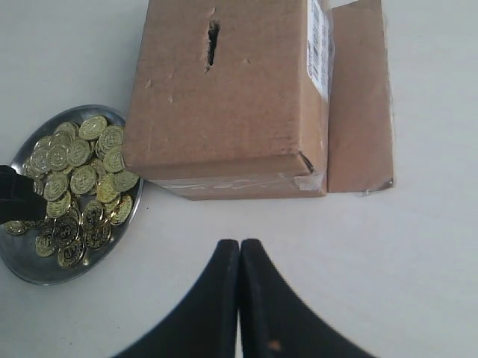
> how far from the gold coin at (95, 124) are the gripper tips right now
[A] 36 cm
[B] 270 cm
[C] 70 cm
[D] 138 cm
A
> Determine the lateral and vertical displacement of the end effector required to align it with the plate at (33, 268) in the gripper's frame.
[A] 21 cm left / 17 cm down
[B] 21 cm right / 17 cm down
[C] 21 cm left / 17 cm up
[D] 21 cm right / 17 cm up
A
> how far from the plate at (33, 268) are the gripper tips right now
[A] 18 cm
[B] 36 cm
B
